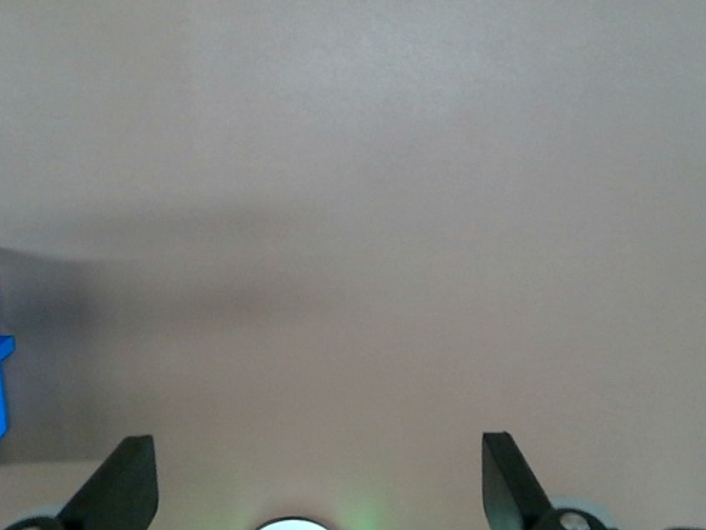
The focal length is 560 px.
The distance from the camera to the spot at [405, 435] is 75.3 centimeters.
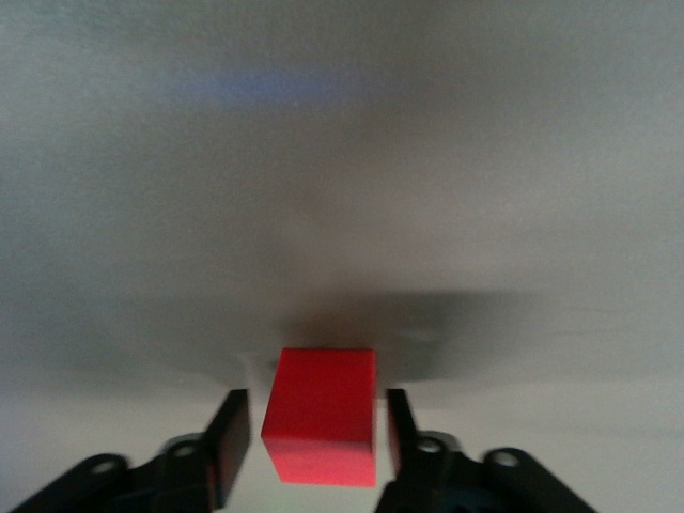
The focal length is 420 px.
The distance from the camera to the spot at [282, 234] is 12.3 centimeters.
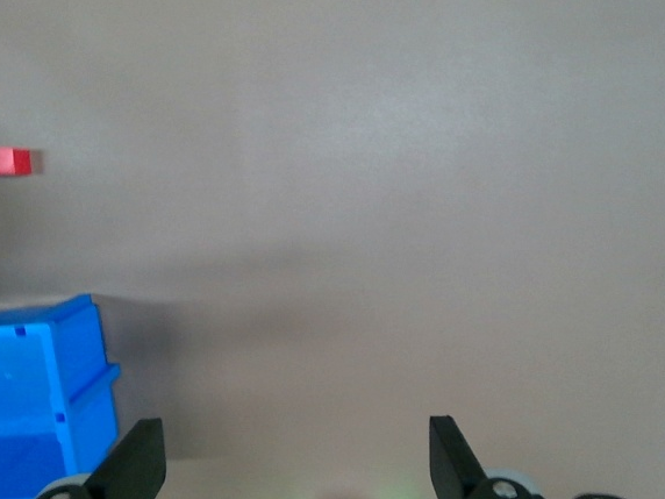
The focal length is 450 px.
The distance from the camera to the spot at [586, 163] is 64.7 centimeters.
